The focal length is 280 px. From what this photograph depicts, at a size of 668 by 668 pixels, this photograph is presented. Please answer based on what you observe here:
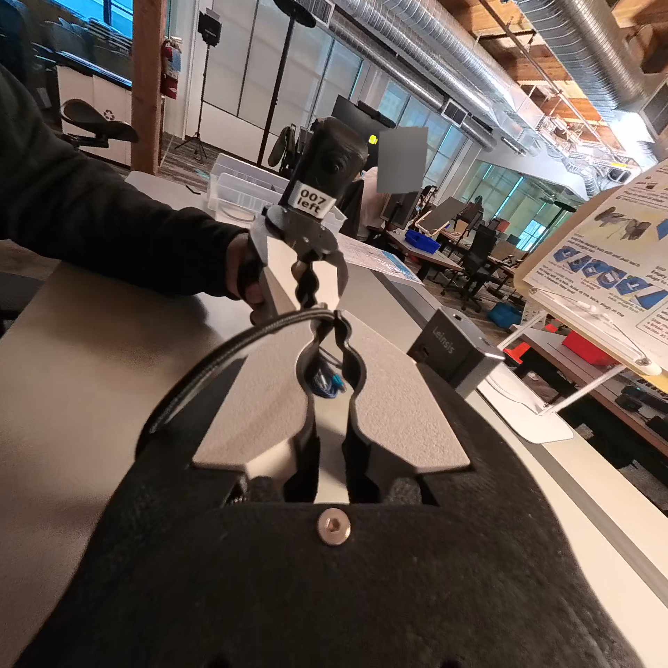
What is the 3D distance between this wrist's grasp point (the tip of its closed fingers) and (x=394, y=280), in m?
0.660

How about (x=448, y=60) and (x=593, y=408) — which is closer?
(x=593, y=408)

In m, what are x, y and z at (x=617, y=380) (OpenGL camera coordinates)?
(1.581, -0.261, -1.562)

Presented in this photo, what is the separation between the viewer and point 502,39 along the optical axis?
4.177m

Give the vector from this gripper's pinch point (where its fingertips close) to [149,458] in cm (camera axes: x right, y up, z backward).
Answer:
(-4.2, -4.2, 8.8)

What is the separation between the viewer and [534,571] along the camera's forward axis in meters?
0.047

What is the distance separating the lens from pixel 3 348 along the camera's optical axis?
0.217 meters

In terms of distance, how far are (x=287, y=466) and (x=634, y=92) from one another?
4.829m

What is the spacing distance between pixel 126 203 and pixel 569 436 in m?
0.712

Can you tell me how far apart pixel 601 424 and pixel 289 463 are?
1.825 metres

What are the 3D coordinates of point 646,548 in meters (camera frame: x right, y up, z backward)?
(0.371, -0.255, -0.333)

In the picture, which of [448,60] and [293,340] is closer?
[293,340]

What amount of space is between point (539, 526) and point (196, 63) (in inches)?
260.20

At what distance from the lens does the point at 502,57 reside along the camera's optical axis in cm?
450.2

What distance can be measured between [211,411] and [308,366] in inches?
1.39

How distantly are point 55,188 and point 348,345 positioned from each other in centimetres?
36.2

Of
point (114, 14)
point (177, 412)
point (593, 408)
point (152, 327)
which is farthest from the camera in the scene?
point (114, 14)

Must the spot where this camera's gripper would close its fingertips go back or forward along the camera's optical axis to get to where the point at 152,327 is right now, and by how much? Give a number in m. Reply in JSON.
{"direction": "forward", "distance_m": 0.142}

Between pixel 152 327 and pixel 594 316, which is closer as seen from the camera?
pixel 152 327

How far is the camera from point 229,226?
305 mm

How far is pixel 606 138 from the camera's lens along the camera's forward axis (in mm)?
4669

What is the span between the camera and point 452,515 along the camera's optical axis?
0.053 meters

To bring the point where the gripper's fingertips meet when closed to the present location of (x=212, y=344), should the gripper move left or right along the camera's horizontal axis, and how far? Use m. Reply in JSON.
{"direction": "left", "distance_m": 0.133}

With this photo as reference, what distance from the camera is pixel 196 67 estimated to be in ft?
14.800

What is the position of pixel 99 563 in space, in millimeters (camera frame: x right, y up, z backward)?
(-41, -40, -49)

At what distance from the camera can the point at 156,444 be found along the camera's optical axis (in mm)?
68

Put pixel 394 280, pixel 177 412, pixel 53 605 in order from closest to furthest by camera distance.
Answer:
1. pixel 177 412
2. pixel 53 605
3. pixel 394 280
